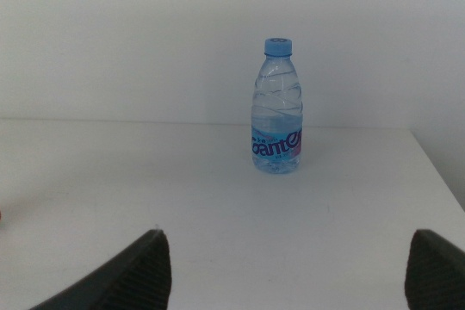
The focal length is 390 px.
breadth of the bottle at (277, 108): 0.06 metres
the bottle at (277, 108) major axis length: 0.17 metres
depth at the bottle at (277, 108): 0.48 metres
